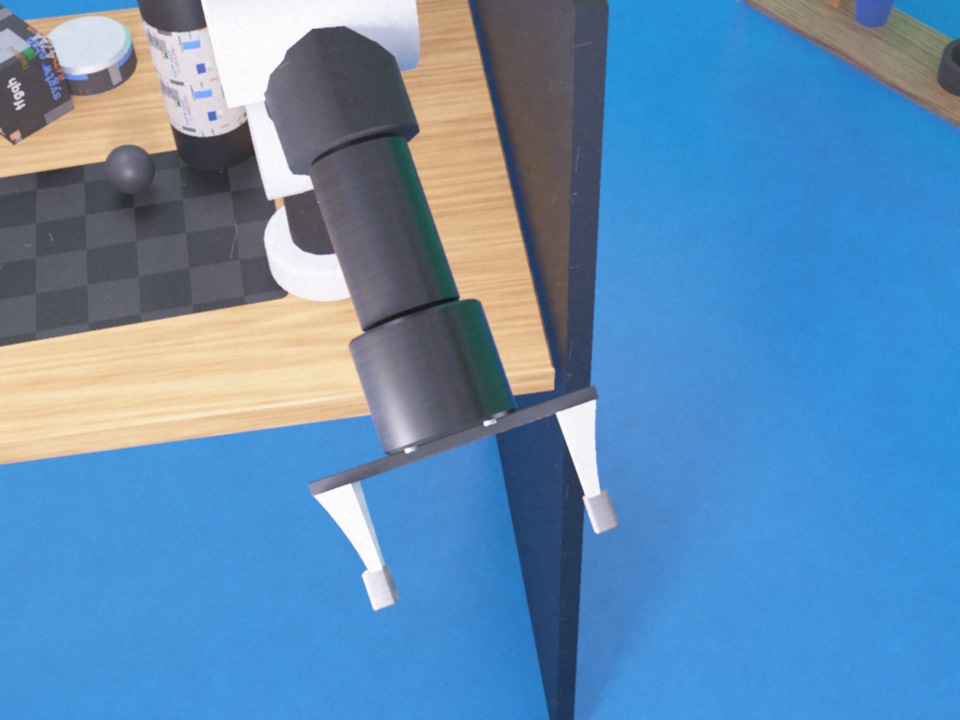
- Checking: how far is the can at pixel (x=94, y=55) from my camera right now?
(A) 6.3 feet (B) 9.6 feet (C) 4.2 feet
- (C) 4.2 feet
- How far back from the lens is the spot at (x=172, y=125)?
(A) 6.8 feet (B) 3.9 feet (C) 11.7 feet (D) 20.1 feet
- (B) 3.9 feet
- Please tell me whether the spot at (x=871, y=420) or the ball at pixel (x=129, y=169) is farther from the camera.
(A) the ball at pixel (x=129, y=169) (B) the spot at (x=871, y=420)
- (B) the spot at (x=871, y=420)
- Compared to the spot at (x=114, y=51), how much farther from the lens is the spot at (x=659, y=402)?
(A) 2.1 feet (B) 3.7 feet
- (A) 2.1 feet
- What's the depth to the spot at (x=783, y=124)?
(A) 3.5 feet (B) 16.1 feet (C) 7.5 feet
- (C) 7.5 feet
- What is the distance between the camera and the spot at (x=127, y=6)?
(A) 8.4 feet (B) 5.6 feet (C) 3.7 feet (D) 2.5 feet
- (A) 8.4 feet
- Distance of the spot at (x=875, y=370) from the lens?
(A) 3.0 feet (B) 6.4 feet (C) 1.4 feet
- (B) 6.4 feet
